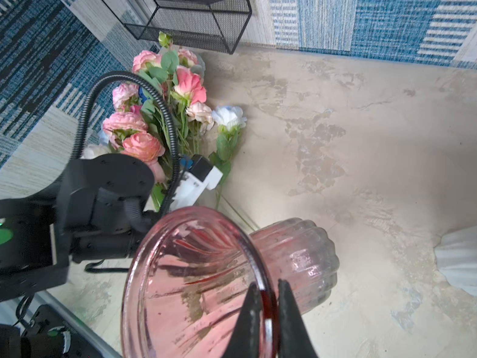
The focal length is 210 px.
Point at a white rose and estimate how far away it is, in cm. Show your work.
Pixel: (228, 117)
Opposite edges: (215, 121), (242, 114)
Size in pixels = √((242 - 215)² + (121 - 114)²) = 28 px
Real size ≈ 6.2 cm
Distance = focal length × real size / size in pixels = 210 × 6.2 / 28 = 46.5 cm
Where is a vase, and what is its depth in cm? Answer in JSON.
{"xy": [179, 332], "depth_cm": 12.5}
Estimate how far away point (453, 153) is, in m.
0.360
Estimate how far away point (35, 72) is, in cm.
48.7
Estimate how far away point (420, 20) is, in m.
0.397
